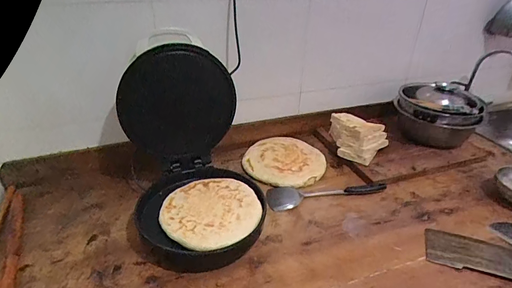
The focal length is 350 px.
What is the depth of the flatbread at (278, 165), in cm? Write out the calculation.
Endpoints: (241, 159), (326, 166)
Real span ≈ 26.3 cm
Span in pixels = √((326 − 241)² + (166 − 159)²) = 85 px
Depth = focal length × real span ÷ span in pixels = 350 × 26.3 ÷ 85 = 108.3 cm
